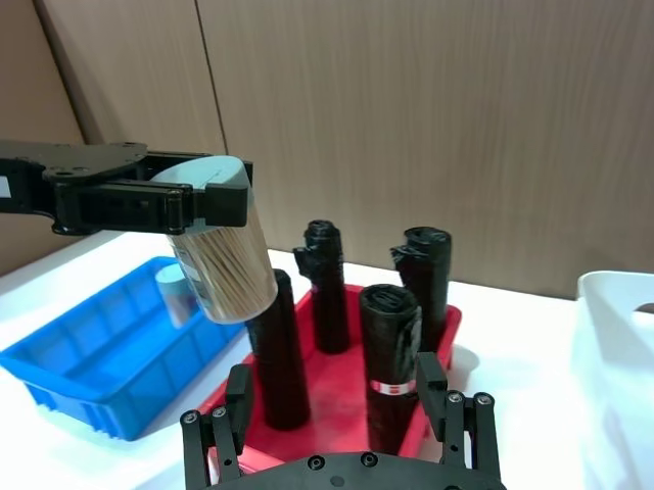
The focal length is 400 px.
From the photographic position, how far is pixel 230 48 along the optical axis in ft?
1.988

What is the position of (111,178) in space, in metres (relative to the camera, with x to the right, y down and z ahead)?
(-0.091, -0.029, 0.171)

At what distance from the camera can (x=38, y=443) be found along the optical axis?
410mm

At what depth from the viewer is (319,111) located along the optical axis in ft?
1.909

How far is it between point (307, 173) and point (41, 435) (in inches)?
18.42

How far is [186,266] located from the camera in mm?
209

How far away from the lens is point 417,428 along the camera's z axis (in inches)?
11.62

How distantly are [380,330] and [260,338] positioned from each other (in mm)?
111

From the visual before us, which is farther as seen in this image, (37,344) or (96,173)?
(37,344)

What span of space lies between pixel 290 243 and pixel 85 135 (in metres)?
0.525

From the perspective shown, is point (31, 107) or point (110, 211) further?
point (31, 107)

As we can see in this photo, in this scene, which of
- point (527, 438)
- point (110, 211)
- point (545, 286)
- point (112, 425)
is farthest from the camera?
point (545, 286)

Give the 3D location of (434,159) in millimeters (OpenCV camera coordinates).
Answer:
(145, -114, 532)

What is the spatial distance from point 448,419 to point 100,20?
842 millimetres

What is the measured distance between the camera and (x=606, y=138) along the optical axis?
43.1cm

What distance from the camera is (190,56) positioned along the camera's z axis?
0.645m

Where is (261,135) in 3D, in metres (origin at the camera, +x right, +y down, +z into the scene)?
(-0.104, -0.178, 0.648)

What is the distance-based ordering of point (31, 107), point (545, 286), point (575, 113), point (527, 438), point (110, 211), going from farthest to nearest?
point (31, 107) > point (545, 286) > point (575, 113) > point (527, 438) > point (110, 211)

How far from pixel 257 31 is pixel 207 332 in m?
0.425

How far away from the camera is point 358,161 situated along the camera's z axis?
587 mm

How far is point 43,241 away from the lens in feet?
2.670

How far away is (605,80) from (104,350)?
66.2 cm

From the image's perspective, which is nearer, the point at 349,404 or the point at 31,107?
the point at 349,404
